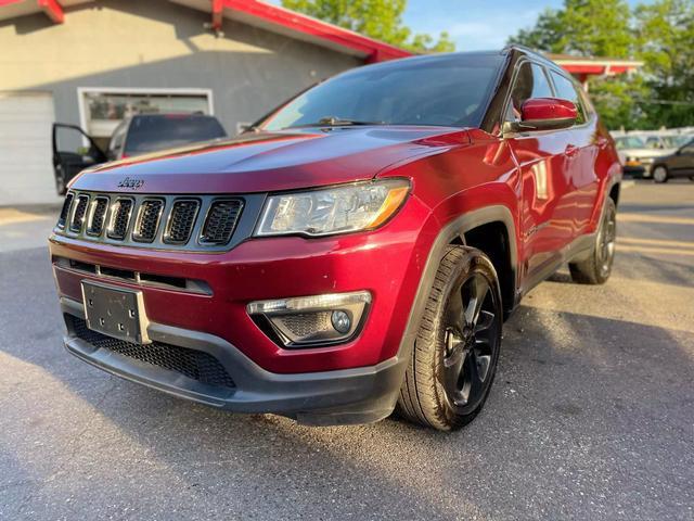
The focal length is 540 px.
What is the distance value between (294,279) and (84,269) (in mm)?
1091

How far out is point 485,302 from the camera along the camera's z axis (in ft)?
8.34

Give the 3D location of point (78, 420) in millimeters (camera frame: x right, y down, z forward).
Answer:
(-1276, 761, 2549)

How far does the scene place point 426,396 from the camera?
6.88 feet

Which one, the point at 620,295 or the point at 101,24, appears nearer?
the point at 620,295

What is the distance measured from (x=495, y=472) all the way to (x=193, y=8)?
13.4 metres

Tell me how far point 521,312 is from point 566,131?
134 centimetres

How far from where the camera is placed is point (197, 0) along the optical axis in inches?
480

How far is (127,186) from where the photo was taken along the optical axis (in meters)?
2.13

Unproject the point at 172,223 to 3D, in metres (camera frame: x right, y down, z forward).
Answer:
(-0.63, -0.14, 1.94)

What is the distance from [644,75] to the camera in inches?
1842

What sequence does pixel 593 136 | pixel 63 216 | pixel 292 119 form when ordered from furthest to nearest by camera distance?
pixel 593 136 > pixel 292 119 > pixel 63 216

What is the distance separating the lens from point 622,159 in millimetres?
21516

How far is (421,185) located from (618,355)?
6.73ft

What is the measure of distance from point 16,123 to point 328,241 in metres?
13.6

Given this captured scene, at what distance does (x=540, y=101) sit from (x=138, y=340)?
2.18 m

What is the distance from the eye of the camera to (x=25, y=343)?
3.59m

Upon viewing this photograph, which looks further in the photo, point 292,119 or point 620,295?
point 620,295

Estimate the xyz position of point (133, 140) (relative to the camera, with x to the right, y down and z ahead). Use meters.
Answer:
(-3.16, -1.77, 7.94)

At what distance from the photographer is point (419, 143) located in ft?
7.23

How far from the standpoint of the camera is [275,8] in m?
12.0

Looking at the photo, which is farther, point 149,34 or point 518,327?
point 149,34

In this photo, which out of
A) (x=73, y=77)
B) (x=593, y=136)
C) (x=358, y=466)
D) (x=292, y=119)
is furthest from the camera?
(x=73, y=77)
